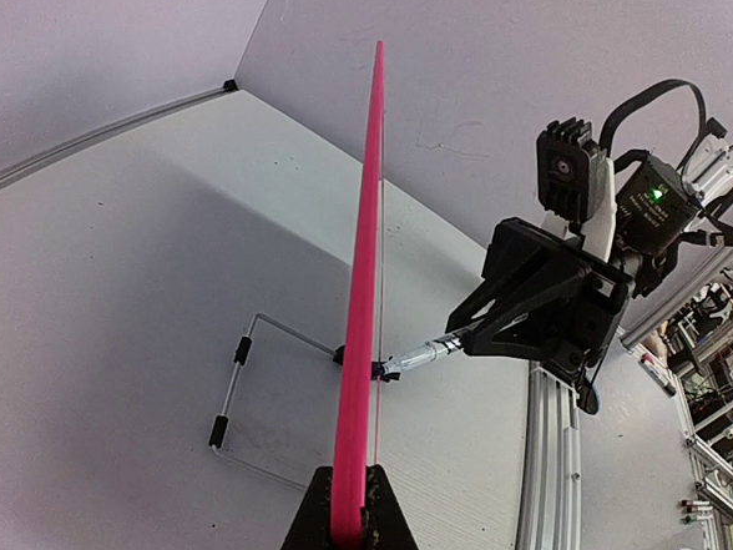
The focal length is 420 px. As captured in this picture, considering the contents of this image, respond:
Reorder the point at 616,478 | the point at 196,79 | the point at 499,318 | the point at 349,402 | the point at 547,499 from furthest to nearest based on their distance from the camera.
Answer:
the point at 196,79 → the point at 616,478 → the point at 547,499 → the point at 499,318 → the point at 349,402

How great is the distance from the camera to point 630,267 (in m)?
0.273

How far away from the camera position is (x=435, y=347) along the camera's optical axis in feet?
0.671

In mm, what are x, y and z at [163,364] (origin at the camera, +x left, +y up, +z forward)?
(182, -82, 347)

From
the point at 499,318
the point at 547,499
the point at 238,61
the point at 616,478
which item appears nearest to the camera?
the point at 499,318

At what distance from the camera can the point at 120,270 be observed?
0.386 m

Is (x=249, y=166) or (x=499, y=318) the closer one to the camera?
(x=499, y=318)

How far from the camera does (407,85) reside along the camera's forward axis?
0.738m

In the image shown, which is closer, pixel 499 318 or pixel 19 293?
pixel 499 318

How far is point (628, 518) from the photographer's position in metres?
0.484

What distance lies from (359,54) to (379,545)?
81.6 centimetres

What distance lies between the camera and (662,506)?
0.536 metres

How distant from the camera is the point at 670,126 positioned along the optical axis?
60.4 cm

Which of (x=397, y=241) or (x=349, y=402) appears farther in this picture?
(x=397, y=241)

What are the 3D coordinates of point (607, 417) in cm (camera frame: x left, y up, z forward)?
(-41.8, -24.7, 62.9)

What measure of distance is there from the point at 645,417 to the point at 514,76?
70.2 cm

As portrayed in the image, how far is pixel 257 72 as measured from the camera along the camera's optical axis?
814 mm

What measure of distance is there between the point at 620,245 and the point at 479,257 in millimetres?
504

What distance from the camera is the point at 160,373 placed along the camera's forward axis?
0.339m

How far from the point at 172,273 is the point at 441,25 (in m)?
0.609

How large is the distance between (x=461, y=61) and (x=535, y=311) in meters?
0.599

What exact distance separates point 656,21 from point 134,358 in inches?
35.11

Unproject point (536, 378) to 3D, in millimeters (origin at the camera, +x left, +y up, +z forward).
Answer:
(-261, -159, 605)
